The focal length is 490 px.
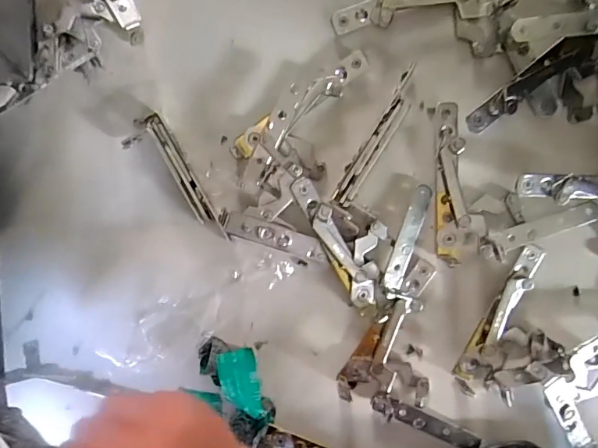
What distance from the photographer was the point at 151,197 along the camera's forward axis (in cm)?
47.3

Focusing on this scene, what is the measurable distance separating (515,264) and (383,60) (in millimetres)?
223

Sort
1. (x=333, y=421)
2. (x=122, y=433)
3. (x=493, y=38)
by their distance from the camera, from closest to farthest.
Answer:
(x=122, y=433), (x=493, y=38), (x=333, y=421)

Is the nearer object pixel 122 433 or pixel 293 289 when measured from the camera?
pixel 122 433

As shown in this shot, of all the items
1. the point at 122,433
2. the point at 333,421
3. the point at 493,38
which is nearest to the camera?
the point at 122,433

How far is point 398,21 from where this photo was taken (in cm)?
44.2

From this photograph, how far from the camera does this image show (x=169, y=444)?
10.94 inches

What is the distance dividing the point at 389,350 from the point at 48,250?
351 mm

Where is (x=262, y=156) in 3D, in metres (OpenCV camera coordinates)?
(-0.032, -0.060, 0.435)

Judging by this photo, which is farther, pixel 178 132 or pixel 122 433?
pixel 178 132

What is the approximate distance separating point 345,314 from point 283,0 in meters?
0.30

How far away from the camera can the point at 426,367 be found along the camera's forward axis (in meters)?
0.47

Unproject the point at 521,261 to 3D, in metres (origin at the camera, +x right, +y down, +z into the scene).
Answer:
(0.203, 0.034, 0.446)

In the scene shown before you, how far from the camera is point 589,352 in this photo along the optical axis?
43.1cm

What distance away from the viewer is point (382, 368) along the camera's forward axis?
0.46 m

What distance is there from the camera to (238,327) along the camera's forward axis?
18.95 inches

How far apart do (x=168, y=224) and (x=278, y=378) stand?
0.19 meters

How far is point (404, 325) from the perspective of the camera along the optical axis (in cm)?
47.4

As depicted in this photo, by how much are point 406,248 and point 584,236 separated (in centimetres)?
16.2

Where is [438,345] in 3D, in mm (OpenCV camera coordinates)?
(134, 117, 468)

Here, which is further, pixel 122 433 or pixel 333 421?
pixel 333 421

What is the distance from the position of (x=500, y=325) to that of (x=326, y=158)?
22.2cm

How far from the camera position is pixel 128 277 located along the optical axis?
0.48 meters
